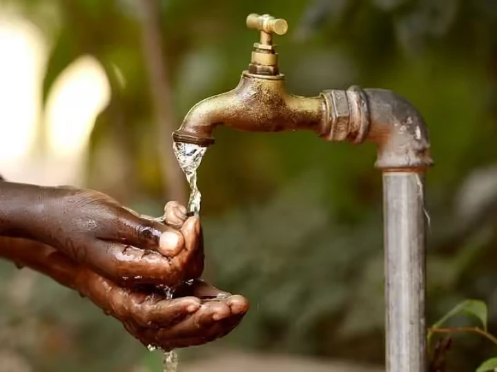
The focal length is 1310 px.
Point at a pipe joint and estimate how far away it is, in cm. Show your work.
Position in the image: (379, 125)
Endpoints: (321, 94), (431, 158)
Size in the image = sqrt((431 - 321)**2 + (158 - 94)**2) = 127 px
Real size ~ 7.0 cm
Depth = focal length * real size / size in the image = 1310 * 7.0 / 127 = 72.2 cm
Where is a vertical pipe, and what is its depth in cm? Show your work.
Position in the image: (405, 271)
Endpoints: (402, 171), (406, 371)
Size in the image = sqrt((406 - 402)**2 + (371 - 171)**2) = 200 px
Real size ~ 10.9 cm
Depth = focal length * real size / size in the image = 1310 * 10.9 / 200 = 71.4 cm
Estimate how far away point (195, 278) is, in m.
0.664
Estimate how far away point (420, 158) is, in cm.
71.6
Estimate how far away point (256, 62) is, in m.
0.695
